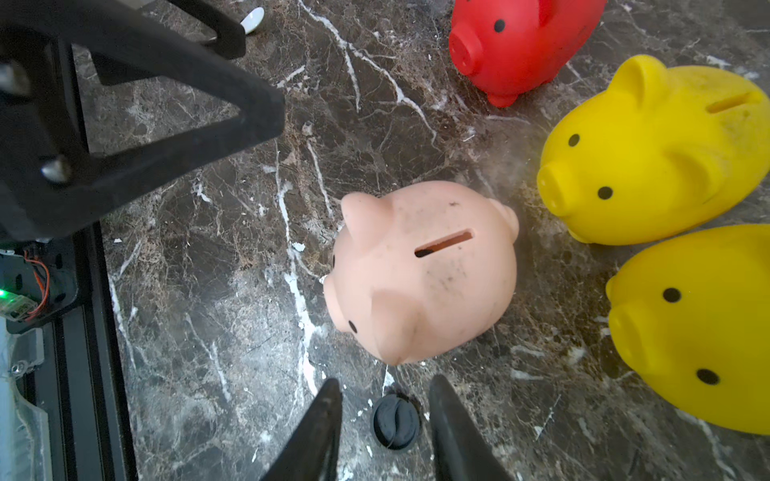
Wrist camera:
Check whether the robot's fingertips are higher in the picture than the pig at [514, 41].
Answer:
No.
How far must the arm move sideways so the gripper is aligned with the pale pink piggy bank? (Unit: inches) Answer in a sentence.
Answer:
The off-center distance of the pale pink piggy bank from the gripper centerline is 0.7 inches right.
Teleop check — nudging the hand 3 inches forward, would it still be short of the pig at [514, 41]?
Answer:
yes
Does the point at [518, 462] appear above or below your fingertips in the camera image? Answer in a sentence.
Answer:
The point at [518, 462] appears below the fingertips in the camera image.
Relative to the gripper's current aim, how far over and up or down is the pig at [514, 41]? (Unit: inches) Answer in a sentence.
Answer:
The sideways and vertical offset from the gripper's axis to the pig at [514, 41] is 3.7 inches right and 4.8 inches up.
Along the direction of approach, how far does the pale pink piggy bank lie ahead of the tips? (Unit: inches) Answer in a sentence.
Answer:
The axial distance from the jaws to the pale pink piggy bank is 1.7 inches.
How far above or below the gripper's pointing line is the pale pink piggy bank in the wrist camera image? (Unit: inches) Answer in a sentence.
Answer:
The gripper's vertical error to the pale pink piggy bank, expressed in its own frame, is 0.6 inches up.
